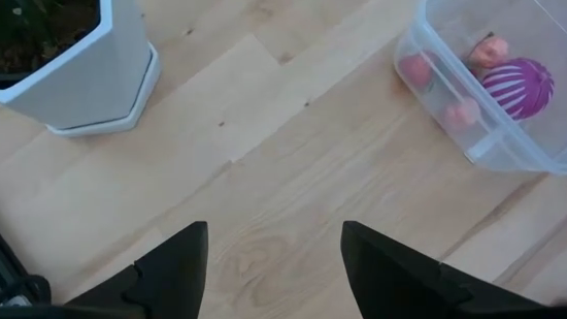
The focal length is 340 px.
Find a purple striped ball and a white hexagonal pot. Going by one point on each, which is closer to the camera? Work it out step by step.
Purple striped ball: at (520, 84), depth ≈ 28.4 cm
White hexagonal pot: at (85, 94), depth ≈ 23.4 cm
Comparison: 23.4 < 28.4
Closer to the camera: white hexagonal pot
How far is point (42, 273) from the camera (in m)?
0.306
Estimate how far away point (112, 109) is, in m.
0.282
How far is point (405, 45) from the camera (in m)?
0.283
